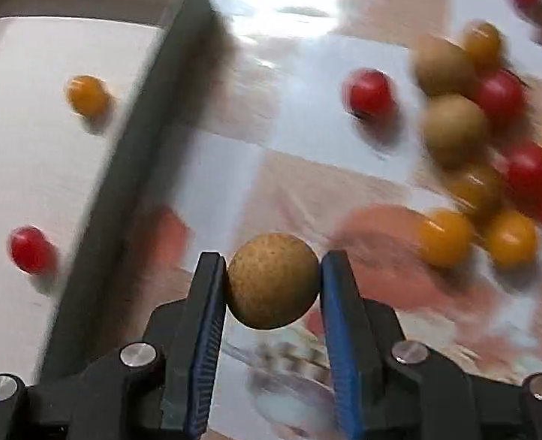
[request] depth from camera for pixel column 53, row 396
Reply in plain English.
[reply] Pixel column 53, row 396 has a depth from the camera of 7.7 cm.
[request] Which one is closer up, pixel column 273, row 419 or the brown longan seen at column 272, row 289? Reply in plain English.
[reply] Checking pixel column 273, row 419 against the brown longan seen at column 272, row 289, the one with less depth is the brown longan seen at column 272, row 289.
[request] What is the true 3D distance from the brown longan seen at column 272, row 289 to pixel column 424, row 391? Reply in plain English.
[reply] In the real scene, the brown longan seen at column 272, row 289 and pixel column 424, row 391 are separated by 4.8 cm, point to point.
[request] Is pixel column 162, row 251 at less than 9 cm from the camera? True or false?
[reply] false
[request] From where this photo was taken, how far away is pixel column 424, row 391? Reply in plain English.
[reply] The z-distance from the camera to pixel column 424, row 391 is 7.3 cm.
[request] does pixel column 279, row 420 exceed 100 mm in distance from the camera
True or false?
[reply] true
